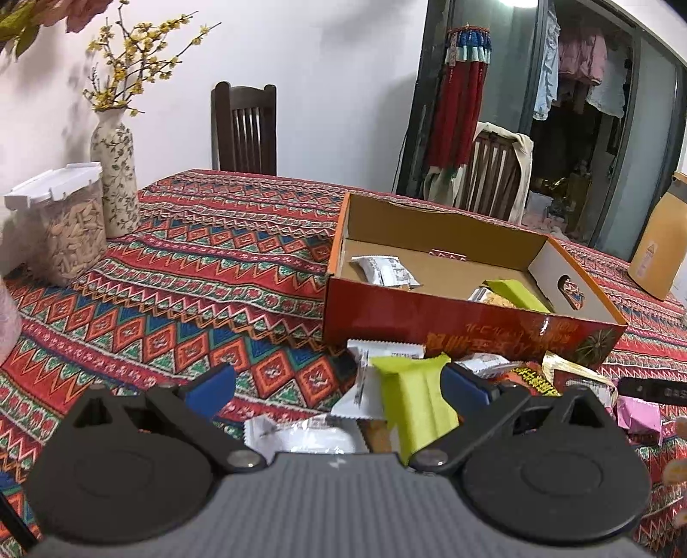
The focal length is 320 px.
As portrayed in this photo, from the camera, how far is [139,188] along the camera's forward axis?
562mm

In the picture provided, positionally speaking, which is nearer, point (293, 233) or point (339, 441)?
point (339, 441)

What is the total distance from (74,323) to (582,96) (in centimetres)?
378.3

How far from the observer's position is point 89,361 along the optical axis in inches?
8.48

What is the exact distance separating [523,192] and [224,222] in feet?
5.336

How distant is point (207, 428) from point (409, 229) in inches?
16.54

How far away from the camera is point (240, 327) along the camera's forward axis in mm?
283

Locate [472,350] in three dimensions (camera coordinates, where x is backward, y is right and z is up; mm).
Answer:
(-270, 121, -58)

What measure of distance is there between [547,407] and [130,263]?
0.432m

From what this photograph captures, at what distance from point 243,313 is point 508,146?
66.61 inches

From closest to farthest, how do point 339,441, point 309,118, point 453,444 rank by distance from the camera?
point 453,444
point 339,441
point 309,118

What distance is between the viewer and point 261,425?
0.188 metres

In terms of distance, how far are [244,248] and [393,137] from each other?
169.7 cm

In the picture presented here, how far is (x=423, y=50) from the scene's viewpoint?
4.673 feet

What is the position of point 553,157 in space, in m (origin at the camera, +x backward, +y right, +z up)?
(-2.968, 2.548, 1.540)

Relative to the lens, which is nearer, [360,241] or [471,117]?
[360,241]

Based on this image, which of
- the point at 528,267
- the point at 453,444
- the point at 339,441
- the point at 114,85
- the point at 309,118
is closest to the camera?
the point at 453,444

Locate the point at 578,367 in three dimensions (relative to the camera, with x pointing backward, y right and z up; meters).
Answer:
(-0.241, 0.232, -0.079)

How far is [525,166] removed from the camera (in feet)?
4.678

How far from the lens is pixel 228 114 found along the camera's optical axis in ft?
2.517

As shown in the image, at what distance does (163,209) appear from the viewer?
489 mm

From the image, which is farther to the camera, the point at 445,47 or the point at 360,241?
the point at 445,47

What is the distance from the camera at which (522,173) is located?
1442mm
